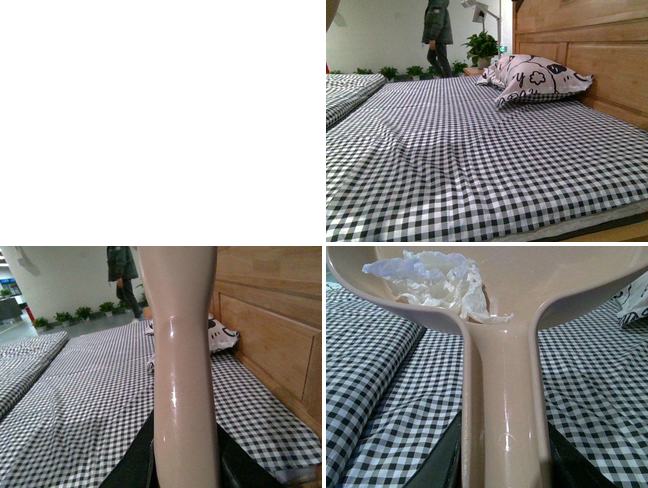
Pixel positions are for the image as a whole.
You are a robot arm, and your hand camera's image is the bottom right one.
Q: distance between the pink dustpan at x=527, y=253 and the point at x=454, y=306 in cm? approx. 6.8 centimeters
Identify the one closer to the camera: the pink dustpan at x=527, y=253 or the point at x=454, y=306. the point at x=454, y=306
Give the depth of the point at x=577, y=309 relative to the camera. (Unit: cm) approx. 10.6 centimeters
Seen from the camera, which is farther off, the point at x=576, y=368 or the point at x=430, y=467? the point at x=576, y=368
From where the camera is, is the point at x=484, y=330 the more distant one compared to the point at x=401, y=452? (Y/N) N
